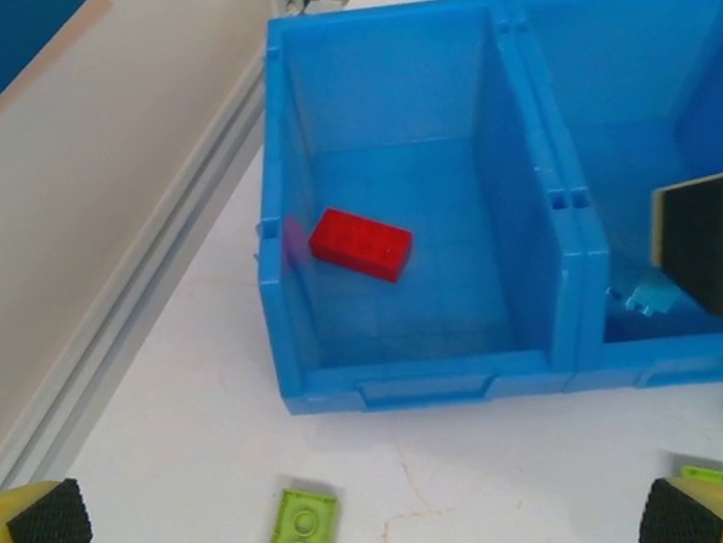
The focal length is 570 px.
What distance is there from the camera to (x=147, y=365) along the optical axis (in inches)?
14.41

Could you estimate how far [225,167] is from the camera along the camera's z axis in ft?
1.582

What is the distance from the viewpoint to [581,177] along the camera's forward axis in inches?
11.05

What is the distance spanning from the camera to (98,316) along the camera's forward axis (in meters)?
0.410

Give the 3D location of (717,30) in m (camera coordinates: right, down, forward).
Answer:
(0.234, -0.157, 0.379)

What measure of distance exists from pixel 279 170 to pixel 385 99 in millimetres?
145

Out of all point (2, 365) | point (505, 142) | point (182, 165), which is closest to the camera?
point (505, 142)

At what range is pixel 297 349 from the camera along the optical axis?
286 mm

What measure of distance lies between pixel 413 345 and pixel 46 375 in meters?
0.265

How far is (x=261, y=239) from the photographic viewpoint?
0.898 ft

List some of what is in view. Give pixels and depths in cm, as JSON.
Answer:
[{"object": "metal rail", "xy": [135, 328], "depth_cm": 39.1}]

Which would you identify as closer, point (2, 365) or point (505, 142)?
point (505, 142)

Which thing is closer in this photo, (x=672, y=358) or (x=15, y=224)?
(x=672, y=358)

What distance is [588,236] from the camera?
262mm

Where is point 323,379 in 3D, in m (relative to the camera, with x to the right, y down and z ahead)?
(-0.020, 0.057, 0.292)

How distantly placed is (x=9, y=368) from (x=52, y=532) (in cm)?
34.9

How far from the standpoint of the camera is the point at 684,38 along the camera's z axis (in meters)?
0.387

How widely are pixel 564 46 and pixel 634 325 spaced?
191 mm
